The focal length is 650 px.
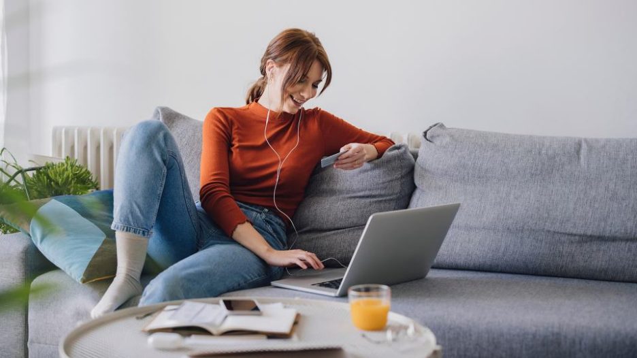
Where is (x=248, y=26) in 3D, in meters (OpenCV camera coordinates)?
(-0.29, -0.64, 2.73)

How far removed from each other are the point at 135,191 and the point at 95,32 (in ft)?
5.50

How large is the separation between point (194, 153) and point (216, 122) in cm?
22

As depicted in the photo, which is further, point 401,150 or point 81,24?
point 81,24

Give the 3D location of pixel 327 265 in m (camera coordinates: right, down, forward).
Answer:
(0.03, 0.26, 1.97)

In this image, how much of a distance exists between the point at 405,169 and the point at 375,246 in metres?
0.68

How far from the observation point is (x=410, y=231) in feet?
4.85

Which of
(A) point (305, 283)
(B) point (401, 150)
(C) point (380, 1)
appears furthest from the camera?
(C) point (380, 1)

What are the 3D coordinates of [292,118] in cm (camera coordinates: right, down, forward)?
(-8, -19, 208)

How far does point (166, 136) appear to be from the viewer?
1.69 m

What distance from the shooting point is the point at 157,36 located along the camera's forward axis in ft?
9.55

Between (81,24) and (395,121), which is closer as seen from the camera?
(395,121)

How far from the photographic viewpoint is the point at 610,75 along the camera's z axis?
220cm

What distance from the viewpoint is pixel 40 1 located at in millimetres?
3100

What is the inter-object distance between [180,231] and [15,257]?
0.49m

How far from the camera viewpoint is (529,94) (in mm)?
2301

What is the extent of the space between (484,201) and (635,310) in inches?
21.9

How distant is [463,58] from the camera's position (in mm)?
2381

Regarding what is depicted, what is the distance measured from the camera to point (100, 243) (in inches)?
69.6

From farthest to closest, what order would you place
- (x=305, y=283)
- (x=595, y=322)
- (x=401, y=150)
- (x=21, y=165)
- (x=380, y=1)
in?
(x=21, y=165), (x=380, y=1), (x=401, y=150), (x=305, y=283), (x=595, y=322)

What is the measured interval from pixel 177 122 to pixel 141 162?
62 centimetres

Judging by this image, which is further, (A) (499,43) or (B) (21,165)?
(B) (21,165)

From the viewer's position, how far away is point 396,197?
6.66ft
